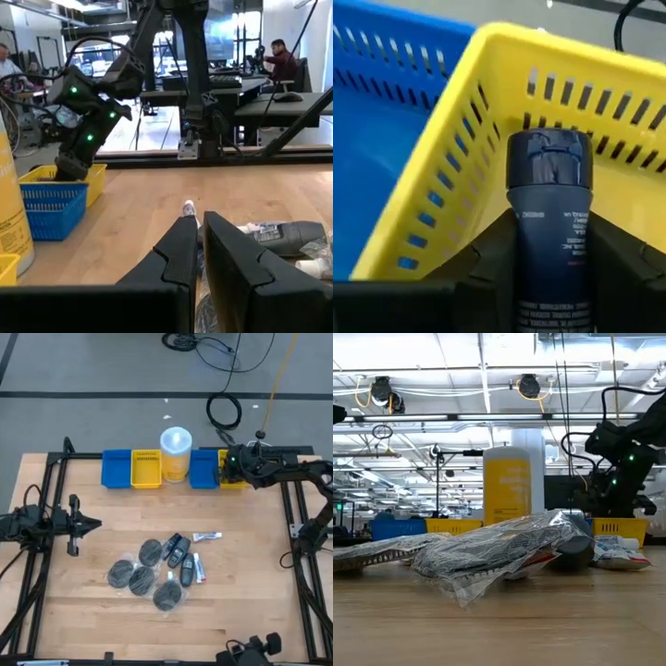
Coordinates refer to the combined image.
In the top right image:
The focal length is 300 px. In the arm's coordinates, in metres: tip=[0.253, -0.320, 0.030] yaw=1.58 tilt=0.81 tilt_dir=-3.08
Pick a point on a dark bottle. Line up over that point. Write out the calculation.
Dark bottle: pixel (550, 222)
Where the gripper would land: (546, 220)
Error right in the image ~ 0.000 m
Error up in the image ~ -0.007 m
Image right, in the arm's axes = (cos(yaw), sin(yaw)) = (cos(1.58), sin(1.58)) = (-0.009, 1.000)
Image up, in the arm's axes = (-sin(yaw), cos(yaw)) = (-1.000, -0.009)
Move = error right * image right + error up * image up = 0.000 * (-0.009, 1.000) + (-0.007) * (-1.000, -0.009) = (0.007, 0.000) m
Goal = tip + move = (0.253, -0.320) + (0.007, 0.000) = (0.260, -0.320) m
Length of the move = sqrt(0.007**2 + 0.000**2) = 0.007 m
Lined up to begin with (within 0.02 m)? 0.007 < 0.02, so yes
